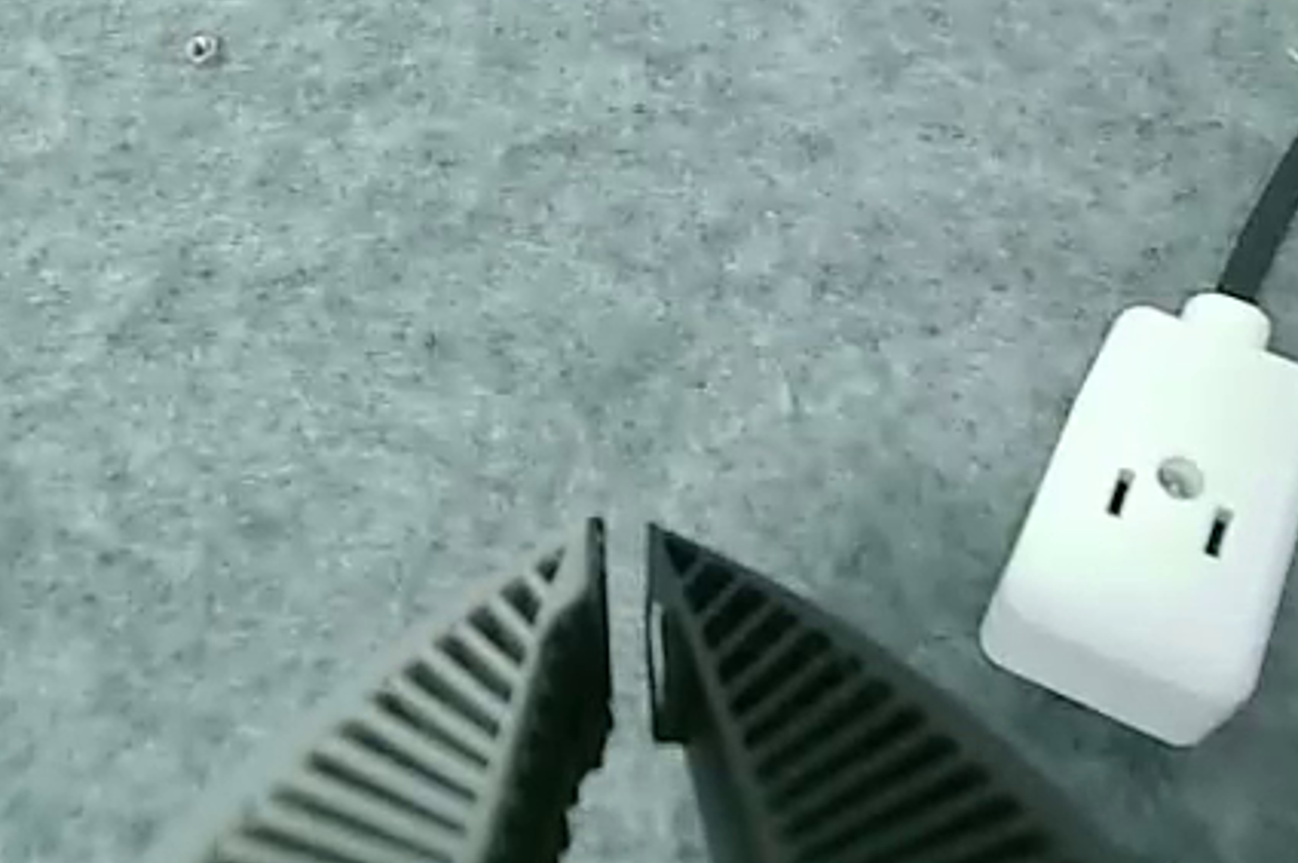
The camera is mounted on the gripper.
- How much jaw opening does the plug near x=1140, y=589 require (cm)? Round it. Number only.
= 3
